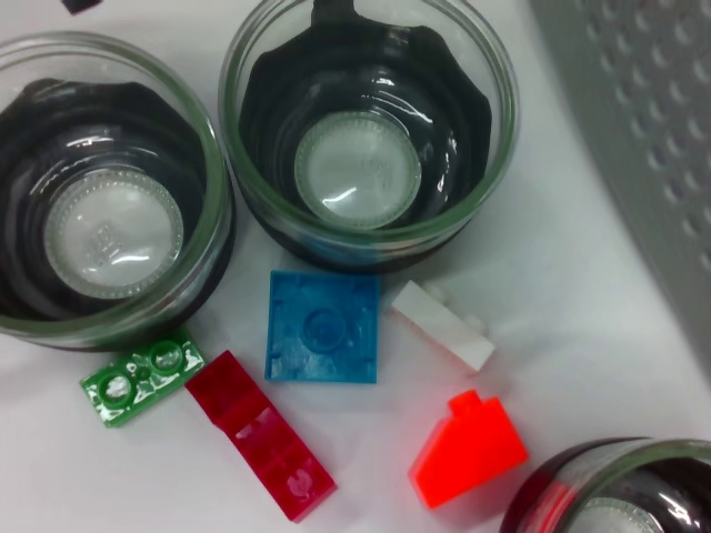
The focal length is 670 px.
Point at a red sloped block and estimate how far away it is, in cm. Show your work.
Position in the image: (472, 446)
Opposite edges: (410, 470), (508, 420)
Span in pixels = sqrt((508 - 410)^2 + (470 - 420)^2) = 110 px
Actual span: about 3.1 cm
Depth = focal length * actual span / span in pixels = 670 * 3.1 / 110 = 18.9 cm
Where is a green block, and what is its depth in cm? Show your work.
Position in the image: (147, 374)
Opposite edges: (131, 353), (159, 400)
Span in pixels = sqrt((159 - 131)^2 + (400 - 353)^2) = 55 px
Actual span: about 1.5 cm
Depth = focal length * actual span / span in pixels = 670 * 1.5 / 55 = 18.3 cm
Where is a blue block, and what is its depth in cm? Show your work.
Position in the image: (322, 313)
Opposite edges: (269, 325), (377, 331)
Span in pixels = sqrt((377 - 269)^2 + (331 - 325)^2) = 108 px
Actual span: about 3.1 cm
Depth = focal length * actual span / span in pixels = 670 * 3.1 / 108 = 19.2 cm
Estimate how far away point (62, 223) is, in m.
0.203
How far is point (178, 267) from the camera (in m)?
0.165
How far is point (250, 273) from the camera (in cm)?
20.5
